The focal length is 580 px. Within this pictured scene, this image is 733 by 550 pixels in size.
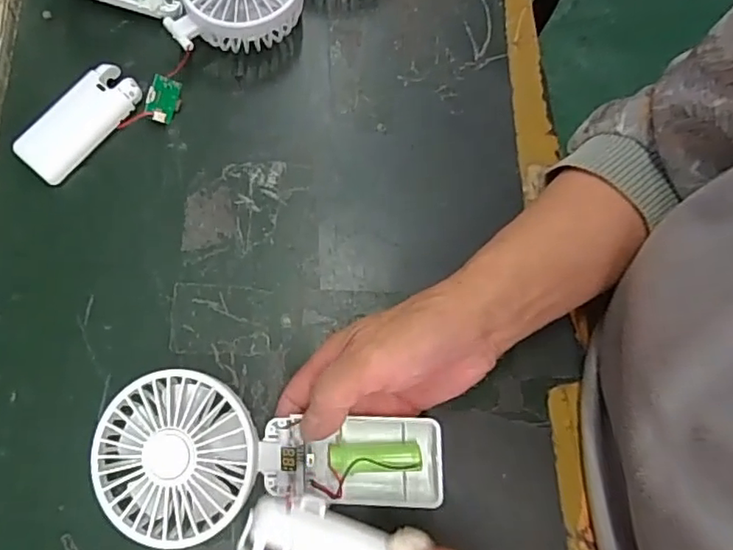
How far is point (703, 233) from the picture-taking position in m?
0.292

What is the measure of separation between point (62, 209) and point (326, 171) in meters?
0.185

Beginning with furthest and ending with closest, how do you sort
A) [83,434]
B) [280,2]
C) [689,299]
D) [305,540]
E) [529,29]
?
[529,29]
[280,2]
[83,434]
[689,299]
[305,540]

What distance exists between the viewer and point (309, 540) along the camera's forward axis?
0.259 metres

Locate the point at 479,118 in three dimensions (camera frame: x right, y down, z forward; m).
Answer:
(0.077, -0.111, 0.418)

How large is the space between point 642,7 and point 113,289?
1355 millimetres

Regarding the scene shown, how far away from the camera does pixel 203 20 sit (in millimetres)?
379

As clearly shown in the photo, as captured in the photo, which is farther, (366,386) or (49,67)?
(49,67)

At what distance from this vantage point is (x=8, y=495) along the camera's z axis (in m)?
0.323

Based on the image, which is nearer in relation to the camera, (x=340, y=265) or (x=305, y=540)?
(x=305, y=540)

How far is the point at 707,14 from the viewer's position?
128.6cm

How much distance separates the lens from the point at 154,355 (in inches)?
14.02

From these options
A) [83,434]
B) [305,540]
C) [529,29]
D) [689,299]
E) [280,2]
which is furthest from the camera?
[529,29]

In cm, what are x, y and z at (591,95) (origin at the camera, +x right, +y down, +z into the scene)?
(43.0, -35.5, 119.8)

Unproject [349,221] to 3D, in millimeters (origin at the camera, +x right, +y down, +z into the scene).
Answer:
(-13, -37, 390)

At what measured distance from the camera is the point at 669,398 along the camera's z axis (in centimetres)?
28.6

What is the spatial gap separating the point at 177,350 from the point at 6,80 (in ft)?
0.820

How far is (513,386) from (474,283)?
95 mm

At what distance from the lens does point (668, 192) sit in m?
0.346

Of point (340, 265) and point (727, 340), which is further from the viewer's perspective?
point (340, 265)

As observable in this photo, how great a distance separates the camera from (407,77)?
421 millimetres

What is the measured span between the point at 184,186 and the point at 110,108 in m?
0.079

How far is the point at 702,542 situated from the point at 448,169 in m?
0.241
